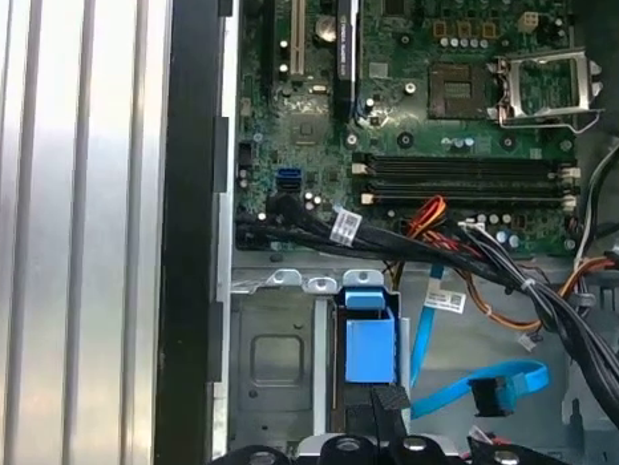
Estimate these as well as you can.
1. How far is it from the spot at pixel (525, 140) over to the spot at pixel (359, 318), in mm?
I'd say 222 millimetres.
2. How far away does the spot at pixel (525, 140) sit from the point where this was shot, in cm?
Maybe 37.2 centimetres.
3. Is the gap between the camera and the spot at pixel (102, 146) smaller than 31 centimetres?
No
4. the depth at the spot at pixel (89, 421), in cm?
About 38.3 centimetres.
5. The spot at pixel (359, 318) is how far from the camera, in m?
It's 0.230 metres away.
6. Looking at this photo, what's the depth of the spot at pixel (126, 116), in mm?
Maybe 395 millimetres.
